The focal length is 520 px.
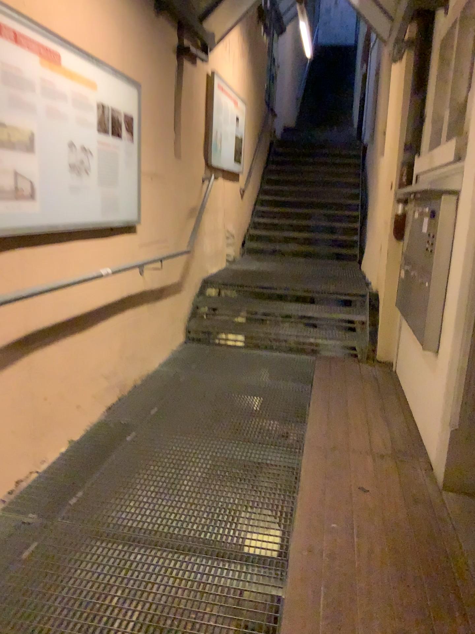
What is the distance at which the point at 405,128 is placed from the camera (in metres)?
4.08

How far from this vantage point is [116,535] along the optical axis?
205 cm

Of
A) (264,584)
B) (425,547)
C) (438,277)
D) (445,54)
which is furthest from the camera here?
(445,54)

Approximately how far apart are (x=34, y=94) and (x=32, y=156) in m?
0.26

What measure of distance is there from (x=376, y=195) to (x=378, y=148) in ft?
1.25

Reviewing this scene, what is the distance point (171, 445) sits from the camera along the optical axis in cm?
282

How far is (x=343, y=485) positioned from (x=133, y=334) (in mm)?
1817

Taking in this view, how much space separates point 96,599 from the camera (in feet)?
5.67

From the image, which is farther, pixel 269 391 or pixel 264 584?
pixel 269 391

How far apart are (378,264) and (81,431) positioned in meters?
2.76

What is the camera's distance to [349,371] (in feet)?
13.8

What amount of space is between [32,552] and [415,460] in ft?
6.19

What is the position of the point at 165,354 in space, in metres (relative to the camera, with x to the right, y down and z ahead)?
(-0.58, 0.36, 4.28)

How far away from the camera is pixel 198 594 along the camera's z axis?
5.81 feet

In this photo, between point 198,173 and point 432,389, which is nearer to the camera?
point 432,389

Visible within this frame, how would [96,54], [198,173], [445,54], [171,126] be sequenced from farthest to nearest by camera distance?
[198,173] > [171,126] > [445,54] > [96,54]

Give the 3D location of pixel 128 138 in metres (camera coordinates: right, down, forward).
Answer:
(-0.69, -1.10, 3.35)

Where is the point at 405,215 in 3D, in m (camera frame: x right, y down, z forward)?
(1.30, -0.73, 4.03)

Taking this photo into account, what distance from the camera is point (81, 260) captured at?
9.25ft

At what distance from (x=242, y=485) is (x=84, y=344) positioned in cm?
119

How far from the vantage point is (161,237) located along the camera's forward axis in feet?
13.4

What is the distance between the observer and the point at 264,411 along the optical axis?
334cm

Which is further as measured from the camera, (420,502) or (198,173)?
(198,173)
